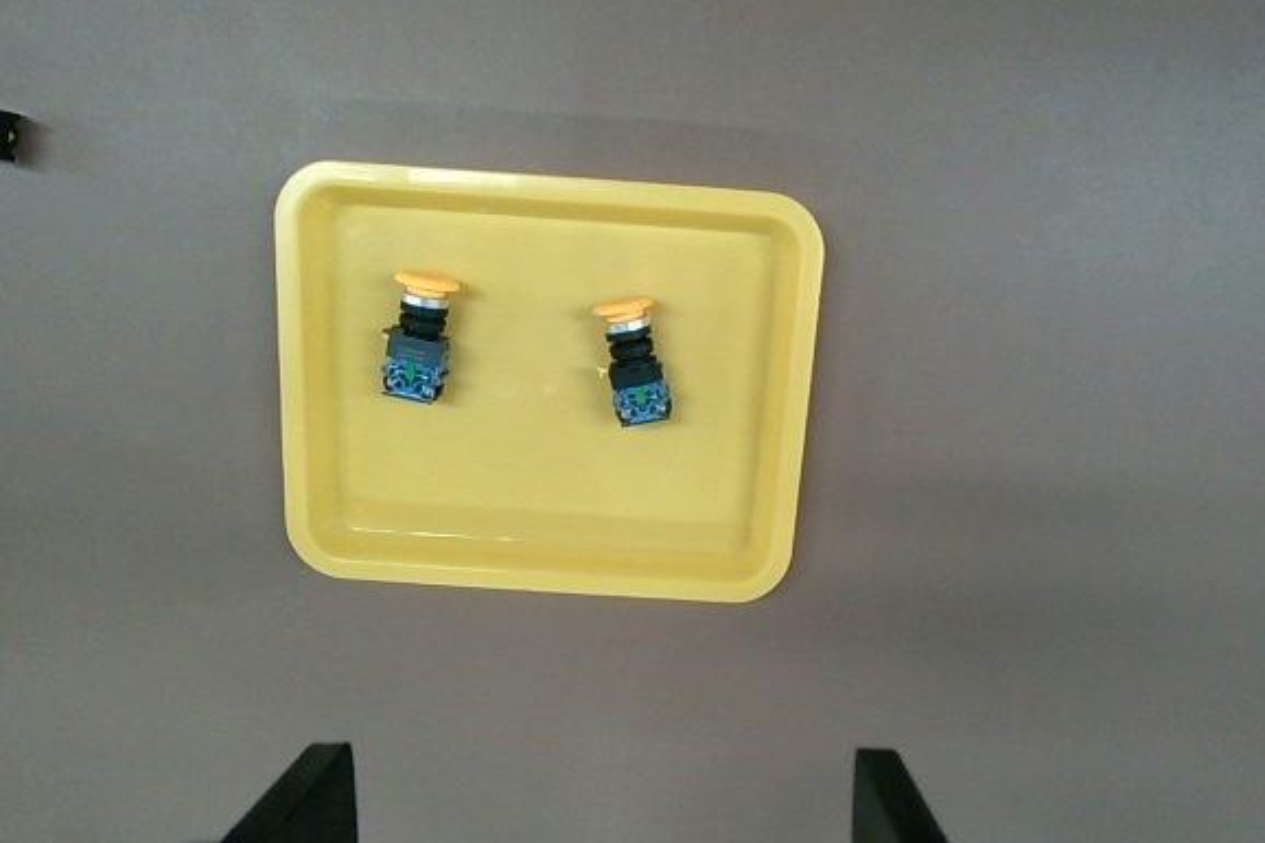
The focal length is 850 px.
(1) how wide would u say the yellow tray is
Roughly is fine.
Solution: 0.33m
